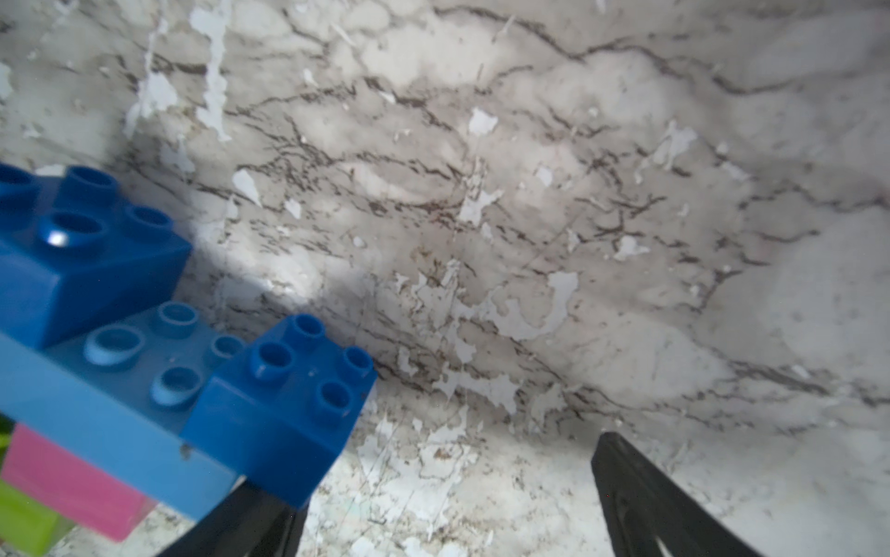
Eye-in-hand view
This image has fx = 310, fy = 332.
The lateral correction needed for the longer light blue brick @ (x=103, y=391) is to the left.
The longer light blue brick @ (x=103, y=391) is at a depth of 63 millimeters.
To touch the dark blue lego brick @ (x=94, y=256), the robot must shift its gripper 79 millimeters left, 61 millimeters up and 0 millimeters forward.
In this camera frame, the fingers aim at the longer light blue brick @ (x=103, y=391) once they move up.
